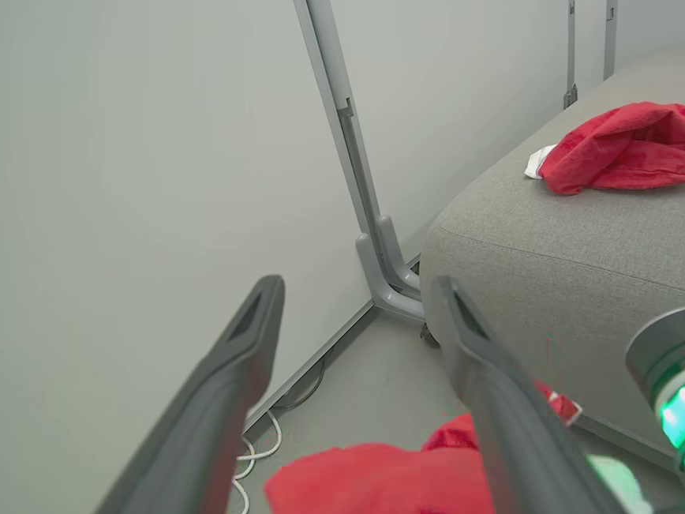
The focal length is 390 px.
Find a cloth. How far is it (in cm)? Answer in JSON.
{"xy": [645, 147], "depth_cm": 43.9}
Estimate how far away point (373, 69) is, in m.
0.75
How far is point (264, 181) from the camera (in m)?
0.63
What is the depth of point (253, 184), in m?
0.61
